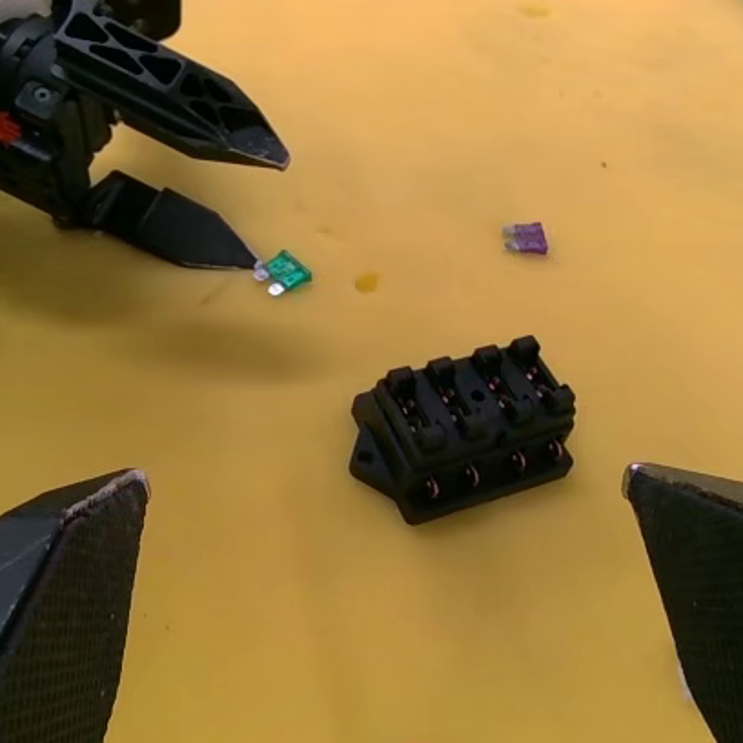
Q1. To push the purple fuse at column 527, row 237 aside, should the gripper travel along the right or left part of the frame?
A1. Right.

Q2. Suppose the green fuse at column 286, row 272 got nudged directly away from the purple fuse at column 527, row 237. Would it move to the right or left in the image?
A2. Left.

